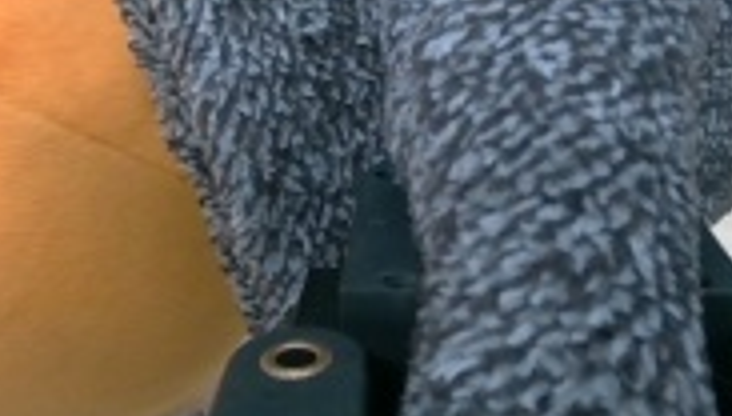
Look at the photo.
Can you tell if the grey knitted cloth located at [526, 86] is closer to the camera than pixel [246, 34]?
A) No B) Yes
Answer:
B
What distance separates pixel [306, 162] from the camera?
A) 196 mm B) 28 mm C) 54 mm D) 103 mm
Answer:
D
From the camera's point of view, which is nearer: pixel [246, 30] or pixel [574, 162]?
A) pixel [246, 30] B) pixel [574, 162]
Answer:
B
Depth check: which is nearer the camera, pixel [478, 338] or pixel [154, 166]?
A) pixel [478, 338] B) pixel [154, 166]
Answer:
A
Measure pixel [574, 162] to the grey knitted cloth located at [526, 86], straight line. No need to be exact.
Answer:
9 mm
